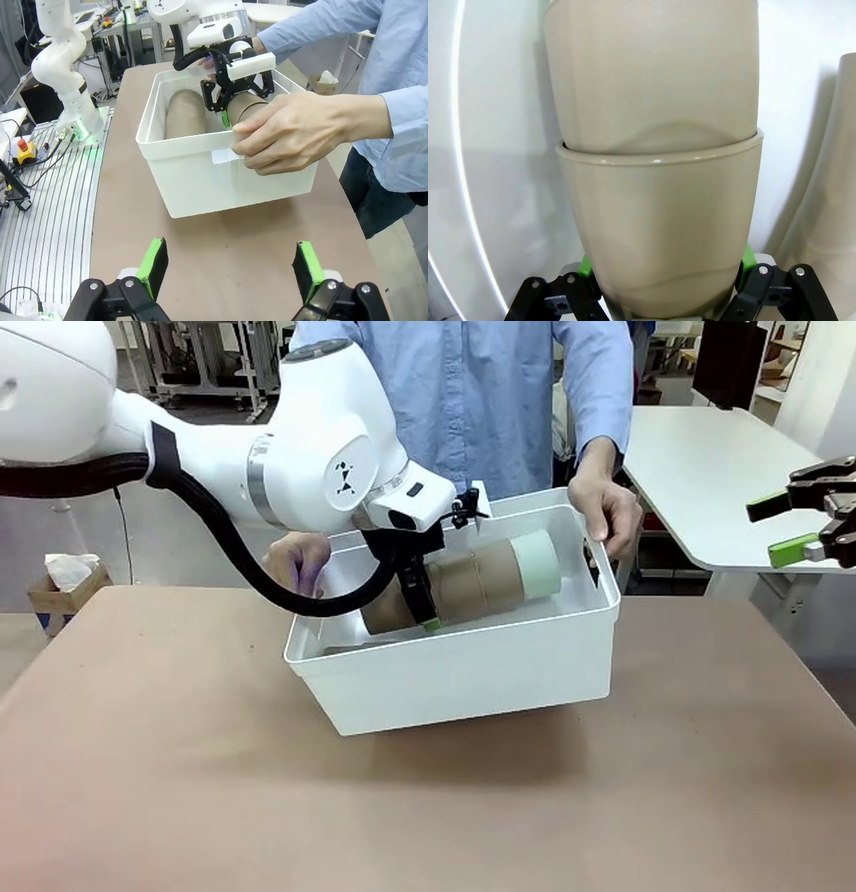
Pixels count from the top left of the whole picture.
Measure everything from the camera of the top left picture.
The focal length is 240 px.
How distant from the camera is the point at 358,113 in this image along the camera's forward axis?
25.3 centimetres

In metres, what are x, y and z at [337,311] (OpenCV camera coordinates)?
(0.052, 0.060, 0.079)

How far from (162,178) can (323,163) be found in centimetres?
45.1

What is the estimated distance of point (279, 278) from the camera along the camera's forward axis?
0.417 m

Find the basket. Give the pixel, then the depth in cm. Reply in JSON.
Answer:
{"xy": [201, 181], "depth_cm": 36.5}

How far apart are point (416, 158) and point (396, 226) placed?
144.6 cm

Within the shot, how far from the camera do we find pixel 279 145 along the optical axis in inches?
10.42

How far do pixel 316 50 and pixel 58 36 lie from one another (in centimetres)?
354.7

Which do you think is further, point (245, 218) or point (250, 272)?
point (245, 218)

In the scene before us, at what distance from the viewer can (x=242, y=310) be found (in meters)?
0.381

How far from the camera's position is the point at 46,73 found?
57.4 centimetres

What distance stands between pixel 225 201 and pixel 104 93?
2474 millimetres

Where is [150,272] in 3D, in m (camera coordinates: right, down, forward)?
(-0.029, 0.048, 0.100)

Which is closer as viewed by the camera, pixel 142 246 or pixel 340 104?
pixel 340 104

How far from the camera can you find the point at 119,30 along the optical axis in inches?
74.56

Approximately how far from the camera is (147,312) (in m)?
0.074

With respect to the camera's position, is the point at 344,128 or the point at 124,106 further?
the point at 124,106

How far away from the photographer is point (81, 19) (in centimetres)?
212.8
